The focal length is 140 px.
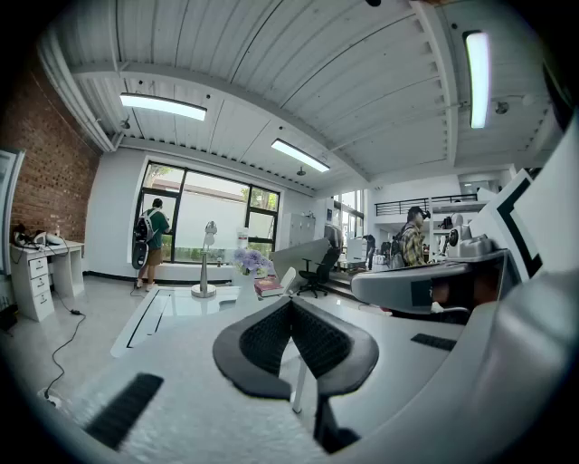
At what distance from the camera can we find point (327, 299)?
2520 millimetres

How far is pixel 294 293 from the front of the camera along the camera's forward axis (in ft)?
9.108

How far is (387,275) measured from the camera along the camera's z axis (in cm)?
9.4

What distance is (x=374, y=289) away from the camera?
100 millimetres

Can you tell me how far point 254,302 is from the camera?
0.528 metres
